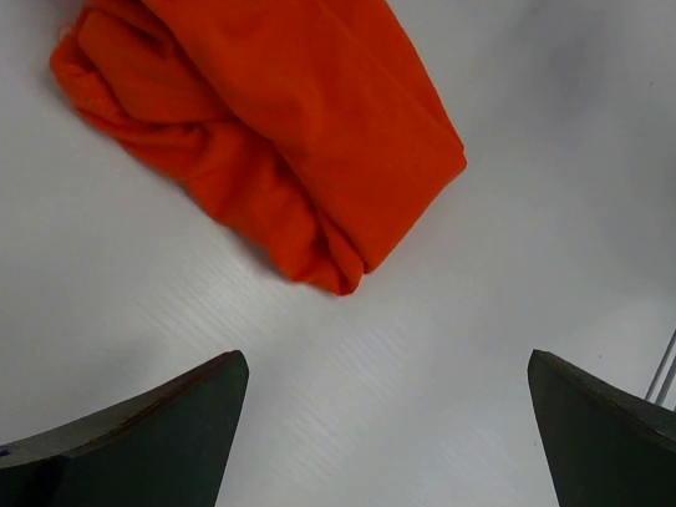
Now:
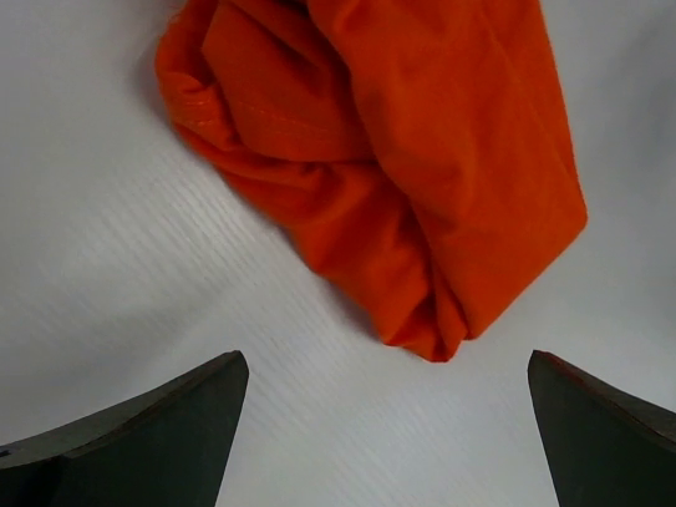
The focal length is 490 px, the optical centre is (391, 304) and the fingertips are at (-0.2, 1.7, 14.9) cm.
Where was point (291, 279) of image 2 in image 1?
[196, 228]
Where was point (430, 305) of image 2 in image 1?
[323, 242]
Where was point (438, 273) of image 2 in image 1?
[319, 209]
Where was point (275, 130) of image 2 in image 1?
[148, 98]
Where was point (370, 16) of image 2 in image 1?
out of view
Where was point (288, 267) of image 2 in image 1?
[192, 218]
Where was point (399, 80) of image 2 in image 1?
[219, 33]
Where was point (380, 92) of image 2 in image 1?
[204, 44]
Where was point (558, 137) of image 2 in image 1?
[416, 86]
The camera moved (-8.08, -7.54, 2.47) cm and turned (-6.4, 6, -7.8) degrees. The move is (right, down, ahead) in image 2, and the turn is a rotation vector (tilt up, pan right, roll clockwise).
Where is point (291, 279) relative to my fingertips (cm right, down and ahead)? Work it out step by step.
Same point in image 1: (196, 228)
Lens distortion: small
Corrected for the turn = (196, 228) rotated by (6.4, -6, 7.8) degrees = (145, 134)
Disparity in x = 145 - 291 = -146 px
Pixels from centre = 145 - 391 = -246 px
Depth = (focal length · move right - pixels from centre · move ahead) / disparity = (490 · (-8.08) - (-246) · 2.47) / (-146) = (-3959.2 - (-607.62)) / (-146) = -3351.58 / (-146) = 23.0 cm
Right of the camera = (x - centre x) · depth / focal length = (291 - 391) · 23.0 / 490 = -4.7 cm
Down from the camera = (y - centre y) · depth / focal length = (279 - 304) · 23.0 / 490 = -1.2 cm
From the fingertips = (right, down, depth) - fingertips = (-4.7, -1.2, 23.0) - (-0.2, 1.7, 14.9) = (-4.5, -2.9, 8.1) cm
Would closing now pinch that exact spot? no
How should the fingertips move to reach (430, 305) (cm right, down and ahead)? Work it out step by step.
Same point in image 1: (323, 242)
Lens distortion: small
Corrected for the turn = (323, 242) rotated by (6.4, -6, 7.8) degrees = (281, 171)
Disparity in x = 281 - 430 = -149 px
Pixels from centre = 281 - 391 = -110 px
Depth = (focal length · move right - pixels from centre · move ahead) / disparity = (490 · (-8.08) - (-110) · 2.47) / (-149) = (-3959.2 - (-271.7)) / (-149) = -3687.5 / (-149) = 24.7 cm
Right of the camera = (x - centre x) · depth / focal length = (430 - 391) · 24.7 / 490 = 2.0 cm
Down from the camera = (y - centre y) · depth / focal length = (305 - 304) · 24.7 / 490 = 0.1 cm
From the fingertips = (right, down, depth) - fingertips = (2.0, 0.1, 24.7) - (-0.2, 1.7, 14.9) = (2.2, -1.6, 9.8) cm
Would closing now pinch that exact spot? no
